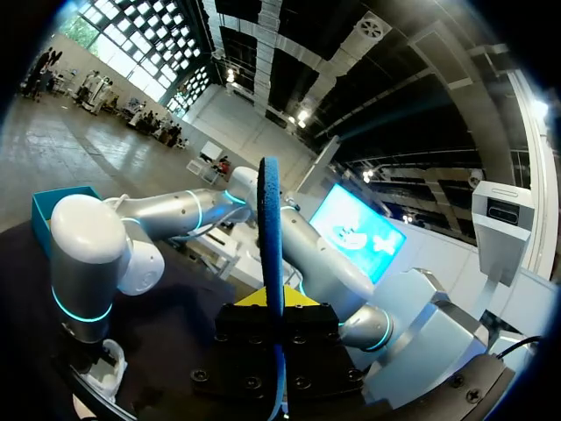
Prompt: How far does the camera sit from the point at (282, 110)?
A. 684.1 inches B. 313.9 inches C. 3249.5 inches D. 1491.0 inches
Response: B

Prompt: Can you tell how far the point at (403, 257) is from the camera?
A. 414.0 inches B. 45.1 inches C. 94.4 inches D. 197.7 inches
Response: C

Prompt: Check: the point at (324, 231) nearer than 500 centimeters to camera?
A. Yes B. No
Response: A

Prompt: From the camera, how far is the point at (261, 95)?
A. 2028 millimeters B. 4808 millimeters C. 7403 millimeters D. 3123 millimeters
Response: C

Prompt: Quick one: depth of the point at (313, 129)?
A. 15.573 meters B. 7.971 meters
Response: B

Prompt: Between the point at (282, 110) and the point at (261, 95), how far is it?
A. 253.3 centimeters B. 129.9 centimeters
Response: B

